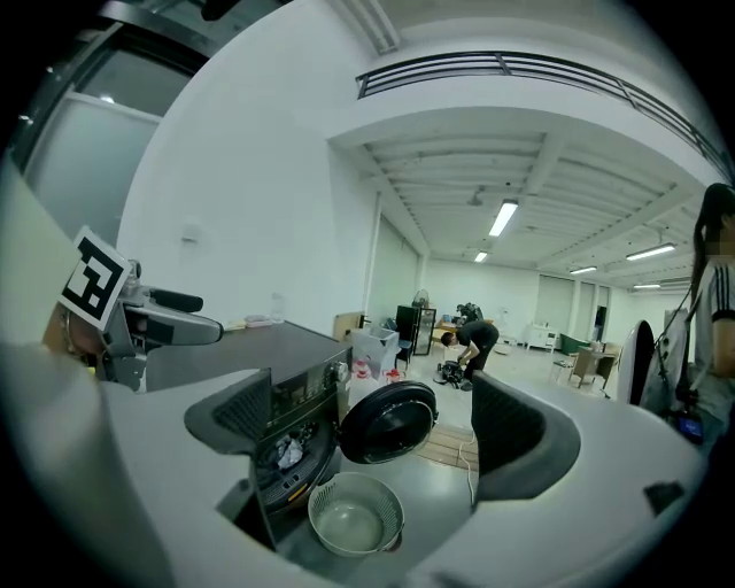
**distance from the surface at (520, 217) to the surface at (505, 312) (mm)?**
About 3666 mm.

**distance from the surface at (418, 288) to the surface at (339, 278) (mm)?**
About 4064 mm.

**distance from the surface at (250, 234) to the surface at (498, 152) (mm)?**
About 2364 mm.

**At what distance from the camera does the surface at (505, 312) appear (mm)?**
About 4707 mm.

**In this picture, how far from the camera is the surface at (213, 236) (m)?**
About 0.735 m.

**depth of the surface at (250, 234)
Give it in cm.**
About 93.4 cm.

